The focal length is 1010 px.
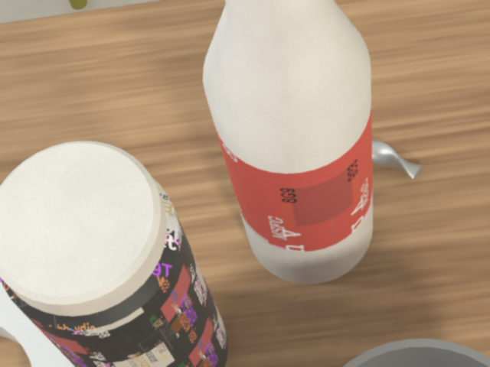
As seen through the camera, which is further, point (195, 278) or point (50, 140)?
point (50, 140)

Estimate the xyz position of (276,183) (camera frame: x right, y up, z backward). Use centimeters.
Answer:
(1.2, 0.0, -37.7)

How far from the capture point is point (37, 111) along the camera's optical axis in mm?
531

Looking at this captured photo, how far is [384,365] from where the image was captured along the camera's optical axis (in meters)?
0.367

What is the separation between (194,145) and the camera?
510 millimetres

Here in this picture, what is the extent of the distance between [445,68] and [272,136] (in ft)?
0.641

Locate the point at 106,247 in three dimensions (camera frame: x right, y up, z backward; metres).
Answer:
(-0.044, -0.020, -0.322)

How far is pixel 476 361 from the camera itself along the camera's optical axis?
0.355 meters

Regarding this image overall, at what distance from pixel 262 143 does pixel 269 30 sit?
51 mm

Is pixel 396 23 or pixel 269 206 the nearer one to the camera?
pixel 269 206

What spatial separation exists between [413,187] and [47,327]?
0.214m

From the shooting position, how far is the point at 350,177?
15.31 inches

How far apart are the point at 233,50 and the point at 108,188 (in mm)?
61

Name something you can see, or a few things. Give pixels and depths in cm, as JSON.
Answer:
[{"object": "jar", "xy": [105, 262], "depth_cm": 31.9}]

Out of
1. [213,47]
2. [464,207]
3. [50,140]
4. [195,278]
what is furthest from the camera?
[50,140]

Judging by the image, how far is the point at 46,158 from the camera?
1.111ft

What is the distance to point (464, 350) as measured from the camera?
0.356 meters

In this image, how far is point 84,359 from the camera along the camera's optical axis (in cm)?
36.6
